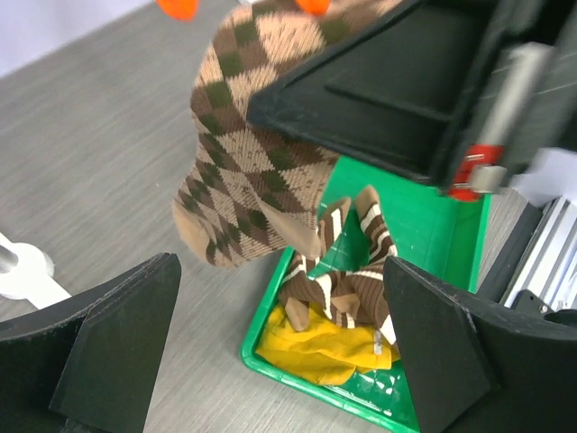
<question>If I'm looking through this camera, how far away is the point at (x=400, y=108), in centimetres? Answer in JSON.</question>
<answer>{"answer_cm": 12.6}</answer>
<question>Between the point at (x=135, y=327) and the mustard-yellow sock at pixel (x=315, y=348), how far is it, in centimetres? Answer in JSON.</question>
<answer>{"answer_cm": 33.4}</answer>
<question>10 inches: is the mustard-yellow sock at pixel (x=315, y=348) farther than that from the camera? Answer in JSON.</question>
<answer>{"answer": true}</answer>
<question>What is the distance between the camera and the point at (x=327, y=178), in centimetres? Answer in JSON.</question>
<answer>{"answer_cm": 15.4}</answer>
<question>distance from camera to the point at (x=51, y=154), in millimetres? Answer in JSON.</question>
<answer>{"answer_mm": 459}</answer>
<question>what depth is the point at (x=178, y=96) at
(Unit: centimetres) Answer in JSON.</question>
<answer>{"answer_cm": 53.3}</answer>
